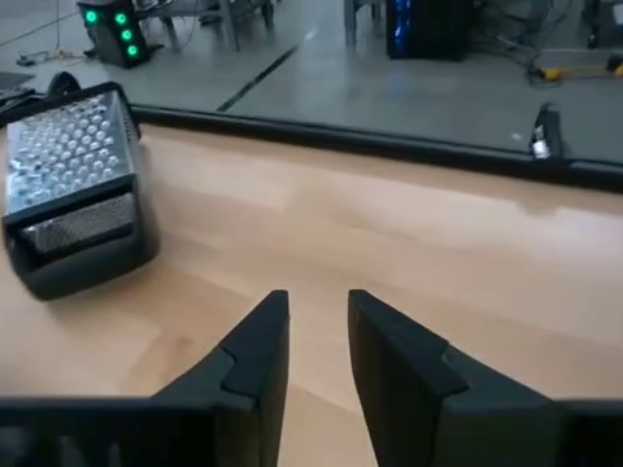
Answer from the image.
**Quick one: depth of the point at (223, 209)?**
393 millimetres

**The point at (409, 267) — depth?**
312 millimetres

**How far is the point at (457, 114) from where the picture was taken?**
2197 millimetres

